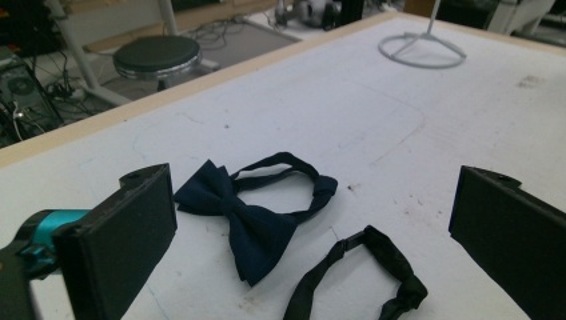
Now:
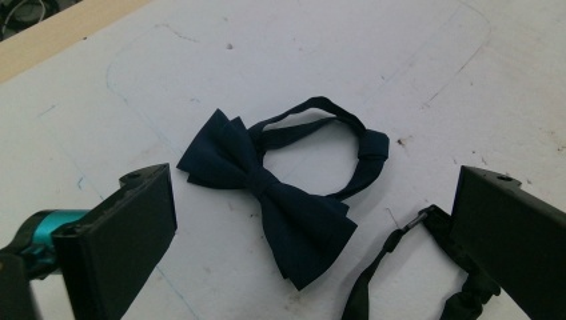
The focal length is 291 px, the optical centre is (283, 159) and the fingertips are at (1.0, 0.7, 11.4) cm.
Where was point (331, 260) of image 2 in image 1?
[278, 257]
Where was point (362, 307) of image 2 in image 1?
[304, 302]
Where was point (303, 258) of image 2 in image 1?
[257, 259]
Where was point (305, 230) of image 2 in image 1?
[260, 236]
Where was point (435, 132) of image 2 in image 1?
[379, 182]
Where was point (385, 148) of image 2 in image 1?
[332, 186]
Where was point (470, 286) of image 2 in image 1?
[402, 289]
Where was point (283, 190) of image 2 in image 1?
[248, 208]
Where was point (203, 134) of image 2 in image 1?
[195, 176]
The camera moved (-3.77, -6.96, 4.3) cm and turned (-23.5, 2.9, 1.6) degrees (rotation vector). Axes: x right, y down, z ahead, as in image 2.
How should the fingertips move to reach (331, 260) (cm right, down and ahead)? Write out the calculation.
Match in image 1: (278, 257)
Lens distortion: small
With the camera's turn undone = (278, 257) rotated by (23.5, -2.9, -1.6) degrees = (265, 134)
Parallax in y = 134 − 260 = -126 px
Pixels from centre = 134 − 159 = -25 px
Depth = (focal length × move down − pixels from centre × move ahead) / parallax = (291 × (-6.96) − (-25) × 4.3) / (-126) = (-2025.36 − (-107.5)) / (-126) = -1917.86 / (-126) = 15.2 cm
Right of the camera = (x − centre x) × depth / focal length = (331 − 283) × 15.2 / 291 = 2.5 cm
Down from the camera = (y − centre y) × depth / focal length = (260 − 159) × 15.2 / 291 = 5.3 cm
Offset = (right, down, depth) − fingertips = (2.5, 5.3, 15.2) − (1.0, 0.7, 11.4) = (1.5, 4.6, 3.8) cm
Between the fingers? no
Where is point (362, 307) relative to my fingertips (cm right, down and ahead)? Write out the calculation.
Match in image 1: (304, 302)
Lens distortion: small
With the camera's turn undone = (304, 302) rotated by (23.5, -2.9, -1.6) degrees = (290, 172)
Parallax in y = 172 − 307 = -135 px
Pixels from centre = 172 − 159 = 13 px
Depth = (focal length × move down − pixels from centre × move ahead) / parallax = (291 × (-6.96) − 13 × 4.3) / (-135) = (-2025.36 − 55.9) / (-135) = -2081.26 / (-135) = 15.4 cm
Right of the camera = (x − centre x) × depth / focal length = (362 − 283) × 15.4 / 291 = 4.2 cm
Down from the camera = (y − centre y) × depth / focal length = (307 − 159) × 15.4 / 291 = 7.8 cm
Offset = (right, down, depth) − fingertips = (4.2, 7.8, 15.4) − (1.0, 0.7, 11.4) = (3.2, 7.1, 4.0) cm
Between the fingers? no
